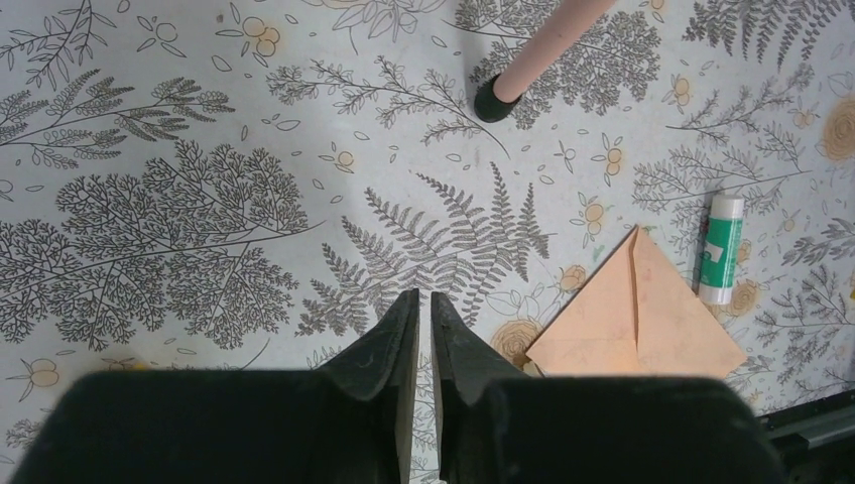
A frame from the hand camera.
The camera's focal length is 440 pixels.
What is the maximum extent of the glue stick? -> 7.5 cm.
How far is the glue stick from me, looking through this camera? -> 28.1 cm.
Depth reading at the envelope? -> 30.0 cm.
